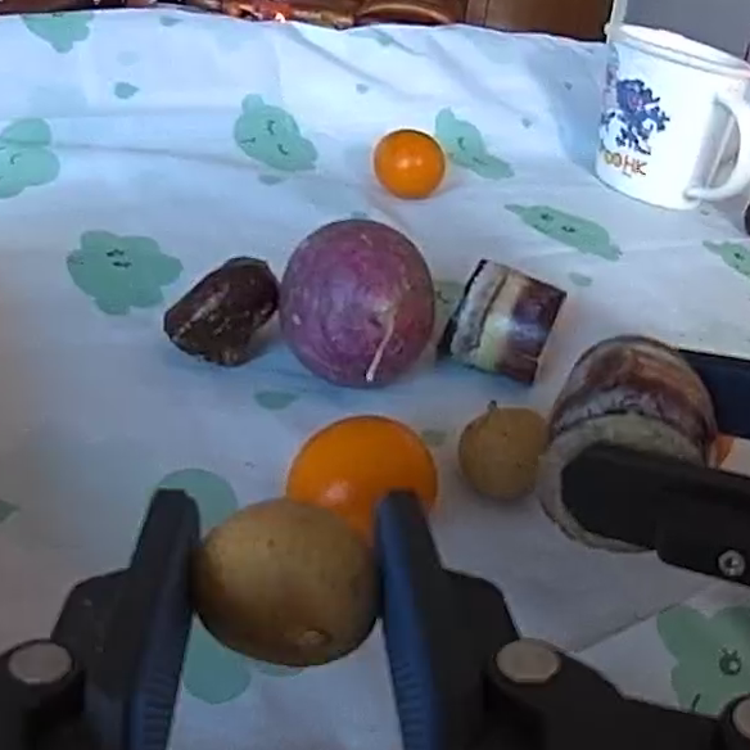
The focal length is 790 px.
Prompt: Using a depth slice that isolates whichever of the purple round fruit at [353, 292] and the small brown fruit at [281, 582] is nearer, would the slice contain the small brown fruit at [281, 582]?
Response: Yes.

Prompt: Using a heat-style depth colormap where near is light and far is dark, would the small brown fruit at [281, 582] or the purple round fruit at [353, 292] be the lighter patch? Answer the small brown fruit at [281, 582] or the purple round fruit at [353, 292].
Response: The small brown fruit.

